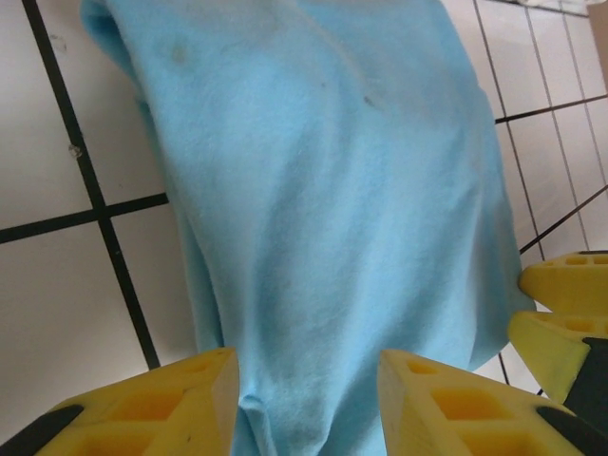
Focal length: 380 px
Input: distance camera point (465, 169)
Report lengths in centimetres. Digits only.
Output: 18.5
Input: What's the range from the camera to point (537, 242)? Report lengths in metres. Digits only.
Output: 0.301
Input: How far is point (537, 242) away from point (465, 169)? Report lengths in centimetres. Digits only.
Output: 16.5
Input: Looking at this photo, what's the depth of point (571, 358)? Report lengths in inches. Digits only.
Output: 6.1
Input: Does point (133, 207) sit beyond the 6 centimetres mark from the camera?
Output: yes
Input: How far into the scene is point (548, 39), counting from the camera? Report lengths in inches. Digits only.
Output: 14.7
